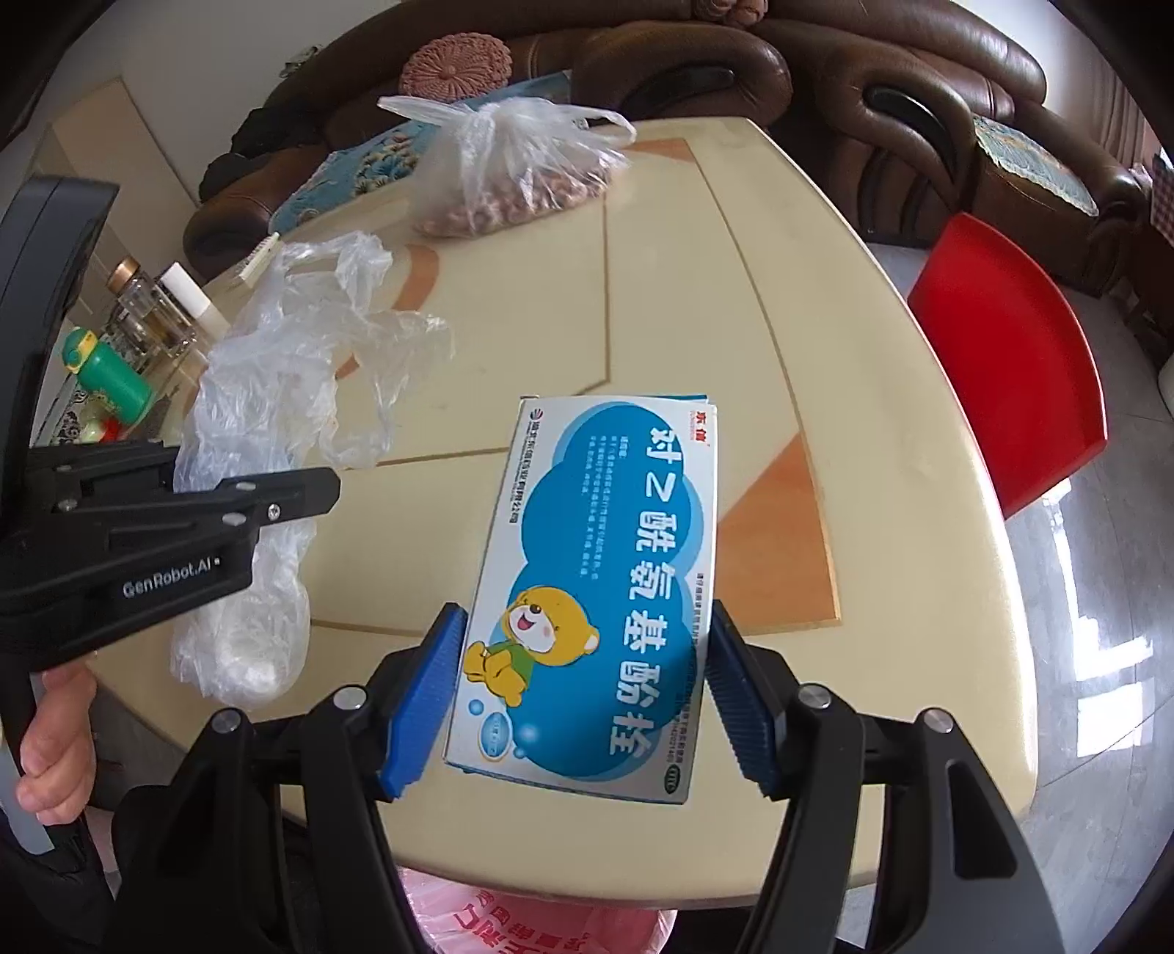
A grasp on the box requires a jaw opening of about 0.059 metres.
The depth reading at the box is 0.106 metres.
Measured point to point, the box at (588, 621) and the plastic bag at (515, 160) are 0.404 metres apart.
